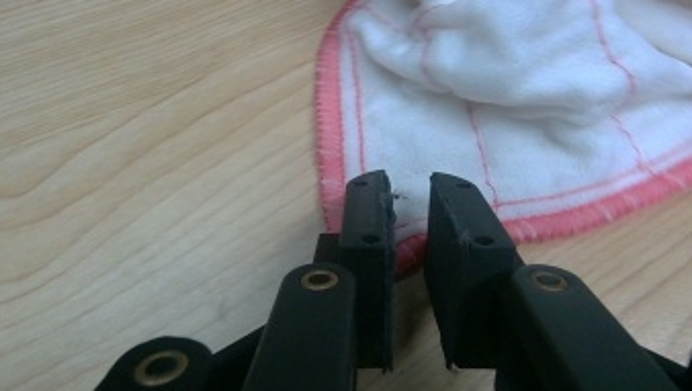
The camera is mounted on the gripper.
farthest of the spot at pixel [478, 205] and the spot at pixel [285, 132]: spot at pixel [285, 132]
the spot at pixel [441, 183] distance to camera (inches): 3.6
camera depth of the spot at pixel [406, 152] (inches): 4.4
